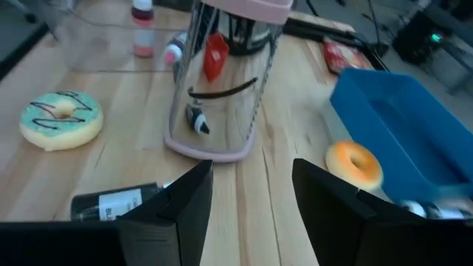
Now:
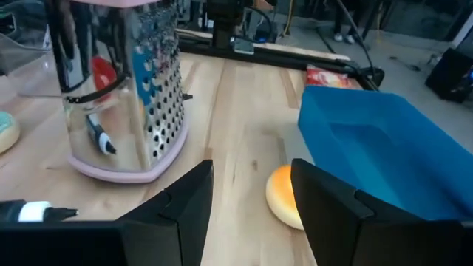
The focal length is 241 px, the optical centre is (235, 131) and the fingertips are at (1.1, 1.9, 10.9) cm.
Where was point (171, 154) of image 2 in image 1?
[252, 135]
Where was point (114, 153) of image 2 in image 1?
[207, 133]
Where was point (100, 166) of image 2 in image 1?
[195, 147]
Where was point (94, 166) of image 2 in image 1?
[190, 147]
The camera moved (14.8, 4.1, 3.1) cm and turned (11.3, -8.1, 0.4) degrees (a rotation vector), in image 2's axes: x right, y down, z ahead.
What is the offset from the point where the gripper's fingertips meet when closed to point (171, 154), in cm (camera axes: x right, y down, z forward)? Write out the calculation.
Match in image 1: (252, 135)
Lens distortion: small
Corrected for the turn = (252, 135) rotated by (-11.3, 8.1, -0.4) degrees = (288, 184)
Parallax in x = 288 − 171 = 117 px
Pixels from centre = 288 − 235 = 53 px
Depth = (focal length × move right − pixels from centre × move ahead) ÷ parallax = (241 × 14.8 − 53 × 3.1) ÷ 117 = (3566.8 − 164.3) ÷ 117 = 3402.5 ÷ 117 = 29.1 cm
Right of the camera = (x − centre x) × depth ÷ focal length = (171 − 235) × 29.1 ÷ 241 = -7.7 cm
Down from the camera = (y − centre y) × depth ÷ focal length = (154 − 131) × 29.1 ÷ 241 = 2.8 cm
Offset = (right, down, depth) − fingertips = (-7.7, 2.8, 29.1) − (1.1, 1.9, 10.9) = (-8.8, 0.9, 18.2) cm
Between the fingers? no
